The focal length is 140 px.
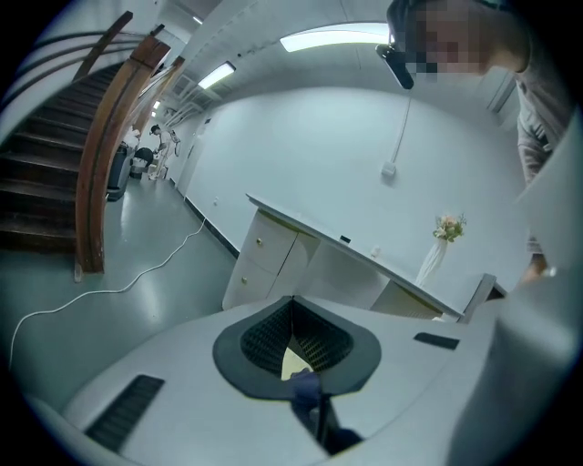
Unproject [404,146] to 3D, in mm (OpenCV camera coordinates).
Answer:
(841, -632, 759)

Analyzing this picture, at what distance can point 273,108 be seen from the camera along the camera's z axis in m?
1.376

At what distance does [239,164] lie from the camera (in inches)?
60.77

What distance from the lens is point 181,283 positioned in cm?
78.5

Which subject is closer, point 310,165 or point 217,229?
point 310,165

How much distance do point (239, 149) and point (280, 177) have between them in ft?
2.857

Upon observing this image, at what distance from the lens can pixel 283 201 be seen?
120.0 cm

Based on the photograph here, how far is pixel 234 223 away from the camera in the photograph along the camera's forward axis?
4.902ft

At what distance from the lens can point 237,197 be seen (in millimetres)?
1500

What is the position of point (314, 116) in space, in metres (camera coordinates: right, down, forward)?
(0.231, -1.136, 1.108)

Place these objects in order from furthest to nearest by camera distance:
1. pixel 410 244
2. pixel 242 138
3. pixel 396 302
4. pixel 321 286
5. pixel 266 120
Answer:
pixel 242 138 → pixel 266 120 → pixel 321 286 → pixel 410 244 → pixel 396 302

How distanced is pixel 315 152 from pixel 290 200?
48.1 cm

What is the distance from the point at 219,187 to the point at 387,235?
1.946 metres

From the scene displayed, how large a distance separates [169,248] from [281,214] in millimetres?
1209

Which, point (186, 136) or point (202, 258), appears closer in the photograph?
point (202, 258)

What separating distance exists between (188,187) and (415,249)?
11.245ft

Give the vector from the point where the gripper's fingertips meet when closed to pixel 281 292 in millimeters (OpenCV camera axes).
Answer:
(-55, 262, 560)

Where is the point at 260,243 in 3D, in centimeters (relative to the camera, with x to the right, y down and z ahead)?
(-13.9, 5.4, 60.7)

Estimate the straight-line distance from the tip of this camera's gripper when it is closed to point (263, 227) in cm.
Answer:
52.4

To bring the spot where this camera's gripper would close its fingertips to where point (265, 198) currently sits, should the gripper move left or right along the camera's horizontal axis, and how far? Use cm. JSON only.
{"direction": "left", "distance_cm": 25.6}

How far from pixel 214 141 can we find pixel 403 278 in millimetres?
2905

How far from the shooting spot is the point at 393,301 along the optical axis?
17.31 inches

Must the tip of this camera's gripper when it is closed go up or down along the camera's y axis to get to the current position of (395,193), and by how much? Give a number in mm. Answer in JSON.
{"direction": "up", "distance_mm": 315}

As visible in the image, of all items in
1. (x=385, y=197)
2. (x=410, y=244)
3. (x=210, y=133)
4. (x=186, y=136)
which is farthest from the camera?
(x=186, y=136)

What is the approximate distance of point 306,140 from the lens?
1.132m

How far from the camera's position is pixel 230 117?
183.3 centimetres

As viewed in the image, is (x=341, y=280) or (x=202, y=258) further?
(x=202, y=258)
